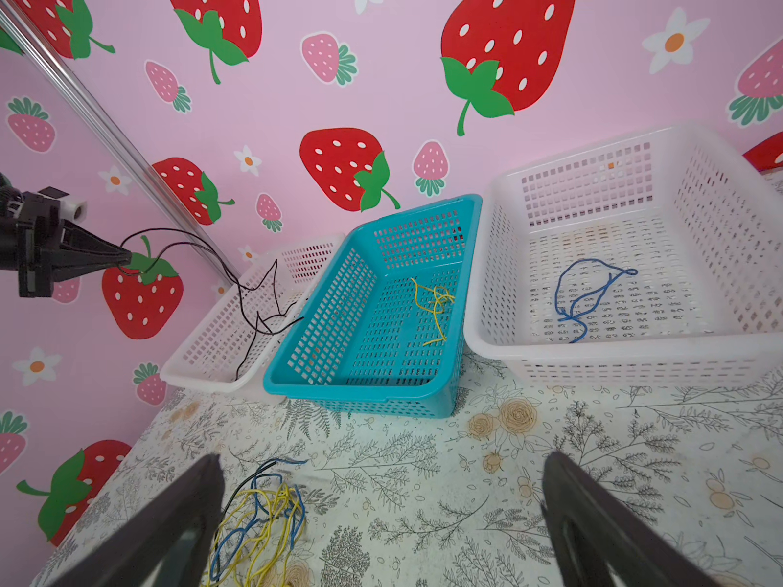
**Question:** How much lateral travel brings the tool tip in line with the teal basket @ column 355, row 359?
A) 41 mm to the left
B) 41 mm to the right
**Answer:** A)

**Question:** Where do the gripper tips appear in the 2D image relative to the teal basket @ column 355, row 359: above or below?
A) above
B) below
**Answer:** B)

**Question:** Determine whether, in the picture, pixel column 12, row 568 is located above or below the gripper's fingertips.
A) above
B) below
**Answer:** B)

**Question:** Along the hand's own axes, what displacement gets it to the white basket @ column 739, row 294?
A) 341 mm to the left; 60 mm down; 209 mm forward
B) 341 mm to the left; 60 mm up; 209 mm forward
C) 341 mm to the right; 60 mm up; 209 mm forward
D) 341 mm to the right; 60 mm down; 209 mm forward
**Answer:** D)

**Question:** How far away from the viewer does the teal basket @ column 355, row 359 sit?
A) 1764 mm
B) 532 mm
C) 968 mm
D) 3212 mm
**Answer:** B)

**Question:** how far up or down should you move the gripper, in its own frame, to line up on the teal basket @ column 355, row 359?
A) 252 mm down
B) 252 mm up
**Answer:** A)

